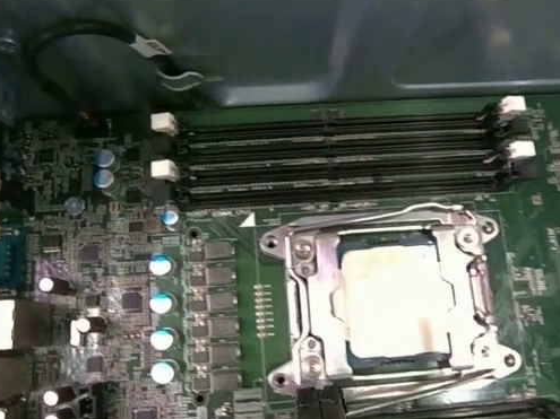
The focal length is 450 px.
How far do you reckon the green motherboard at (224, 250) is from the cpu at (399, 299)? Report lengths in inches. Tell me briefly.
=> About 2.9 in, straight-line.
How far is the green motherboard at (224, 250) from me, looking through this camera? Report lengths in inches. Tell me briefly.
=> Depth: 7.2 in.
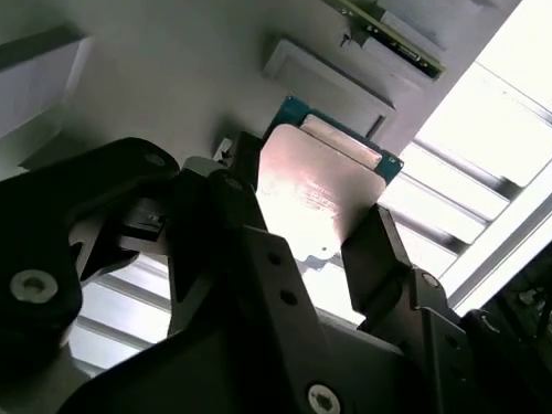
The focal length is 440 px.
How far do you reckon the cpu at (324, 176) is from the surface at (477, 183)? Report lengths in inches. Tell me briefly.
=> About 4.6 in, straight-line.
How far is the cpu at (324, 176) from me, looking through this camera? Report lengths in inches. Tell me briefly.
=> Depth: 5.6 in.
